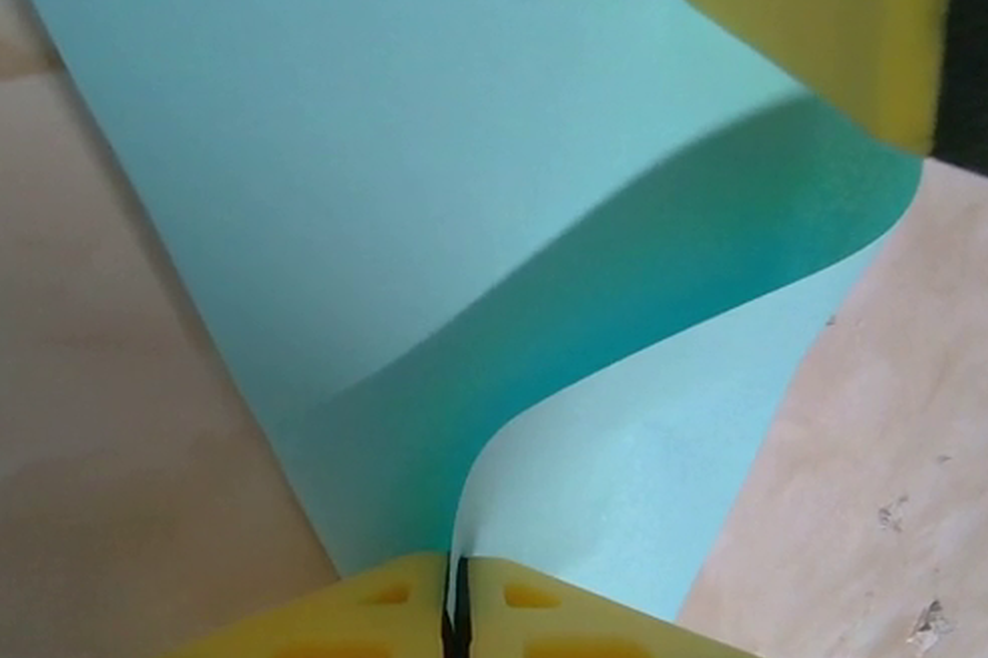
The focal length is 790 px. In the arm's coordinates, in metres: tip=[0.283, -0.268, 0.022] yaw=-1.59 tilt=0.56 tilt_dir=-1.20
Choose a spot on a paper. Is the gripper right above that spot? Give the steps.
Paper: pixel (374, 53)
Going straight down, the gripper lands at: (429, 562)
Error right in the picture ~ -0.007 m
Error up in the picture ~ 0.062 m
Picture right, in the arm's axes = (cos(yaw), sin(yaw)) = (cos(-1.59), sin(-1.59)) = (-0.019, -1.000)
Picture up, in the arm's axes = (-sin(yaw), cos(yaw)) = (1.000, -0.019)
Move = error right * picture right + error up * picture up = -0.007 * (-0.019, -1.000) + 0.062 * (1.000, -0.019) = (0.062, 0.006) m
Target = tip + move = (0.283, -0.268) + (0.062, 0.006) = (0.345, -0.262) m
Distance to move = sqrt(0.062**2 + 0.006**2) = 0.062 m
Lined up (within 0.02 m)? 0.062 >= 0.02, so no
